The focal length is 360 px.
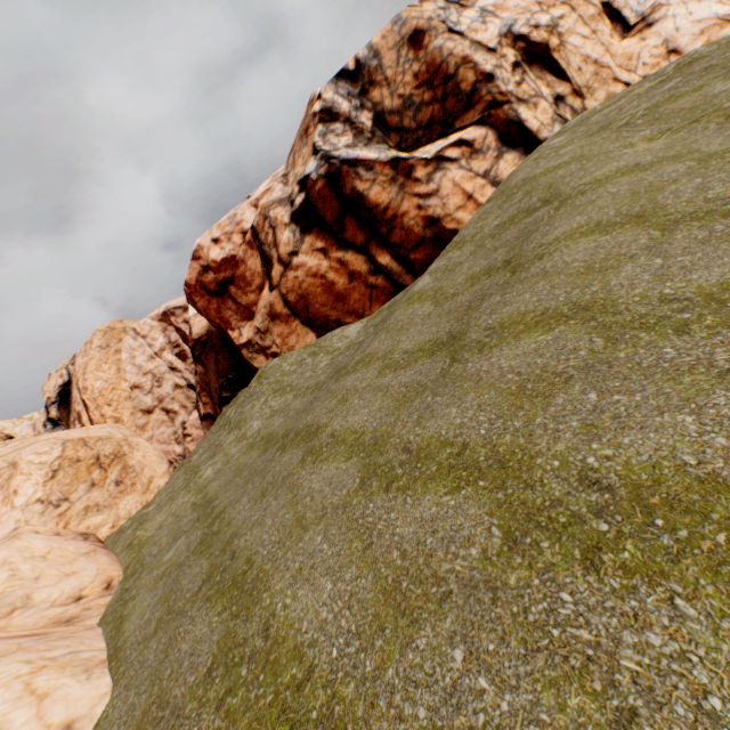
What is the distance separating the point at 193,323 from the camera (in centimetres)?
3591

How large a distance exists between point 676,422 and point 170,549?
14.0m

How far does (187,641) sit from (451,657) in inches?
197

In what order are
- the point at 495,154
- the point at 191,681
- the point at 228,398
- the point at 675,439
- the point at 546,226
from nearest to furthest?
the point at 675,439 < the point at 191,681 < the point at 546,226 < the point at 495,154 < the point at 228,398

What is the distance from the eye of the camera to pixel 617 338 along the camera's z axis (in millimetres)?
4859

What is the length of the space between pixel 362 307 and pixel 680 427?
63.7 feet

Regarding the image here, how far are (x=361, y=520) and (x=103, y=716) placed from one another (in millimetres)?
5677

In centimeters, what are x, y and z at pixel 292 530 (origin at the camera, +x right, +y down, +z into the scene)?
(-125, 288, 632)

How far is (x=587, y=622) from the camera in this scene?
101 inches

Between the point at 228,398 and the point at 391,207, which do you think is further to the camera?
the point at 228,398

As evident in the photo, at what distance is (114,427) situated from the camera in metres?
30.1

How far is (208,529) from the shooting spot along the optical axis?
10.5 m

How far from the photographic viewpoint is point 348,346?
1925 cm

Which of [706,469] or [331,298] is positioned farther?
[331,298]

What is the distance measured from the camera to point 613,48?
68.9 ft

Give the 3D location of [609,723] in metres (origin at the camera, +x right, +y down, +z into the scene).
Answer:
(1.40, 2.06, 2.09)

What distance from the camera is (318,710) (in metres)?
3.29

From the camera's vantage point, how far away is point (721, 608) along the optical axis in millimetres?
2236

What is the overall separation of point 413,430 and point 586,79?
79.6 feet

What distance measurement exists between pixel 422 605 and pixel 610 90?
27687 millimetres

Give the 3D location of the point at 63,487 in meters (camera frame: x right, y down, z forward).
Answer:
(-17.23, 7.00, 20.84)

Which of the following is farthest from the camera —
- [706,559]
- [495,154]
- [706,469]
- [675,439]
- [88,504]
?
[88,504]

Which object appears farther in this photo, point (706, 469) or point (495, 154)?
point (495, 154)
